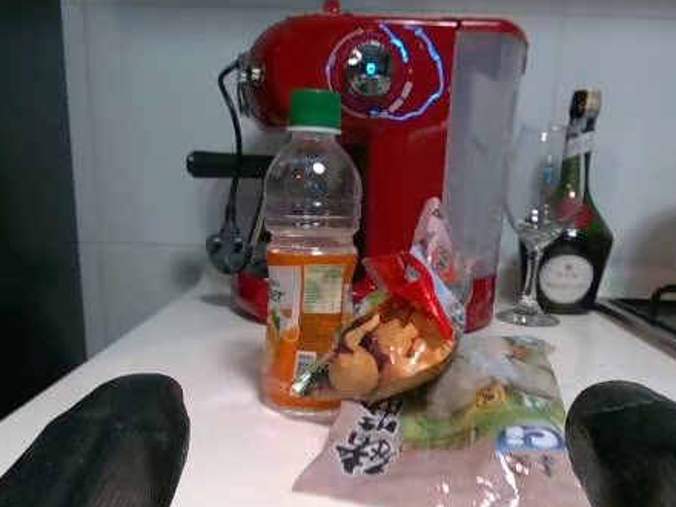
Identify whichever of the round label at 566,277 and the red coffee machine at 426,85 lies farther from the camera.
It would be the round label.
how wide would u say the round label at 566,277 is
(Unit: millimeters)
Somewhere near 58 mm.
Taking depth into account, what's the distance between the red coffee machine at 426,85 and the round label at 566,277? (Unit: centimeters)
I get 28.1 cm.
